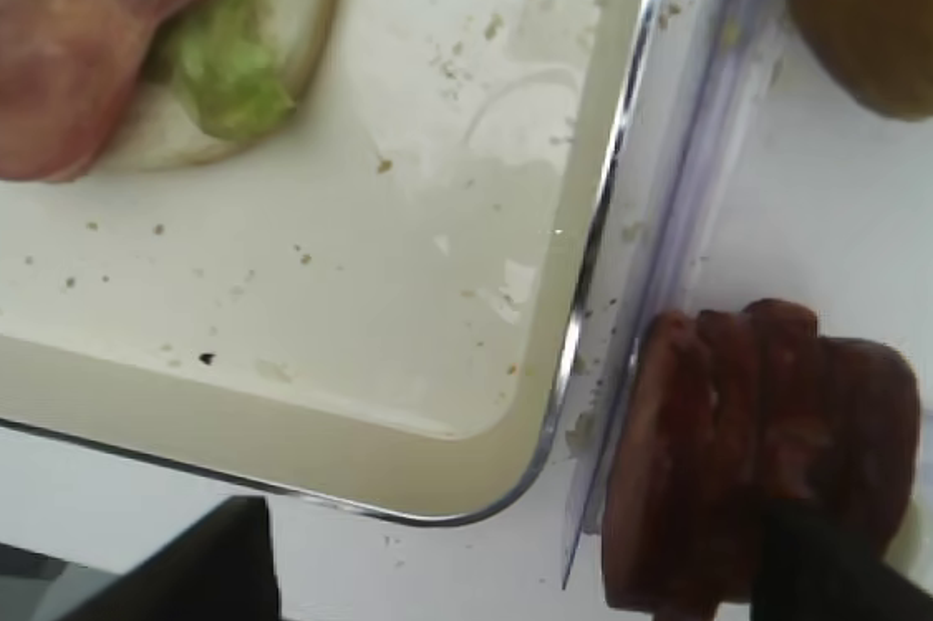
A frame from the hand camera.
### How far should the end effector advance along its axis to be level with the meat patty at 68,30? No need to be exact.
Around 7 centimetres.

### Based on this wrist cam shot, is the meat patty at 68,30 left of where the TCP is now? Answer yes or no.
Yes.

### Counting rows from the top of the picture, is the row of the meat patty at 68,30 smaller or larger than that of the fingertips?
Smaller.

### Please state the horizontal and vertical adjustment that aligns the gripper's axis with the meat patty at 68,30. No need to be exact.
9 centimetres to the left, 7 centimetres up.

